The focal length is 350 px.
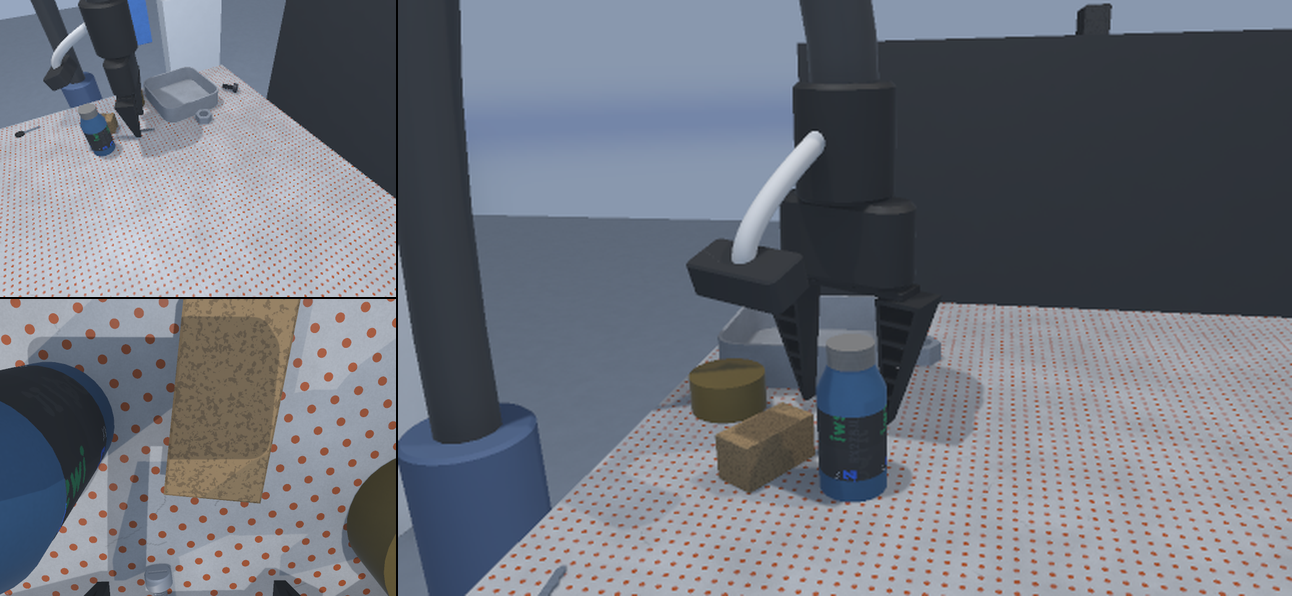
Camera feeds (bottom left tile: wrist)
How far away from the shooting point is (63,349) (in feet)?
0.40

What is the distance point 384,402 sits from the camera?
0.439ft

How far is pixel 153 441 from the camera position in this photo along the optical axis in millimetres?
135

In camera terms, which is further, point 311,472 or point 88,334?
point 311,472

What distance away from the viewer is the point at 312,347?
12.6 cm

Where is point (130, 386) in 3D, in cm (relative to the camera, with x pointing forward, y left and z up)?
(12.7, 2.5, 2.2)

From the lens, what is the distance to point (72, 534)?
0.15 metres

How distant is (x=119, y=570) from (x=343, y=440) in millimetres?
108

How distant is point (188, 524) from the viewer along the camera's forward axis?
0.481ft

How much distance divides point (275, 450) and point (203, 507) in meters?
0.04

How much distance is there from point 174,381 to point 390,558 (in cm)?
9.8

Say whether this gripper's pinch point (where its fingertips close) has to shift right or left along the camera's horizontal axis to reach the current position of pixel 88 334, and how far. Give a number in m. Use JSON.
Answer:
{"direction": "left", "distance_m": 0.036}

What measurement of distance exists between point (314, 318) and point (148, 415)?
2.68 inches

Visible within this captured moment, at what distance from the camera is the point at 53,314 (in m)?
0.12

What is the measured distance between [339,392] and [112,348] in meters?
0.09

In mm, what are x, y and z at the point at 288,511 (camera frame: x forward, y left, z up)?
(147, -38, -26)

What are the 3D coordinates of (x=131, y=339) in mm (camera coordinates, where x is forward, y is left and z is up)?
(122, 23, 38)

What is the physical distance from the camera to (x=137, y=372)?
4.96 inches

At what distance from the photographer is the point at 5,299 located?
11.7cm

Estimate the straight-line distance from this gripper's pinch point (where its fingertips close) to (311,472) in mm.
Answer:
69
